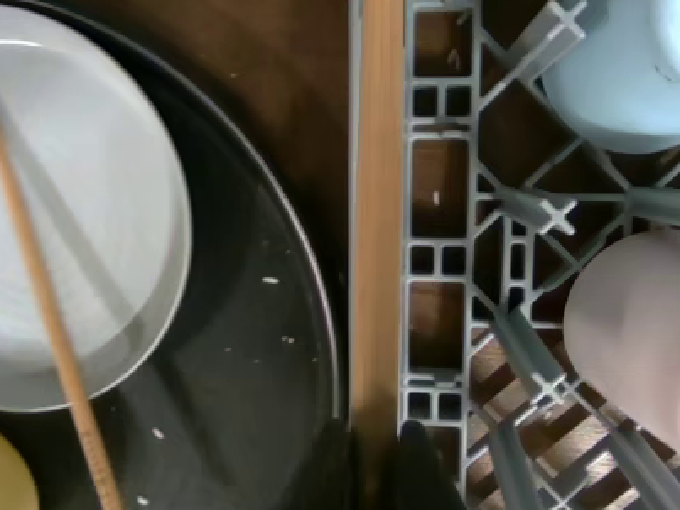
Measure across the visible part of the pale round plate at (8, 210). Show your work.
Actual span ≈ 18.8 cm
Edge pixels: (8, 7), (8, 407)
Span in the image = 407 − 7 = 400 px
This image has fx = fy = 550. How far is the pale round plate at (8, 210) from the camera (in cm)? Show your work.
Distance = focal length × actual span / span in the image = 550 × 18.8 / 400 = 25.9 cm
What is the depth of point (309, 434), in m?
0.274
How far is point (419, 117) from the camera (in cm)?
23.4
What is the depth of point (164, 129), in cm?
23.6
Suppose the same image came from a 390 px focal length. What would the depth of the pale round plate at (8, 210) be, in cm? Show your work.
Distance = focal length × actual span / span in the image = 390 × 18.8 / 400 = 18.3 cm
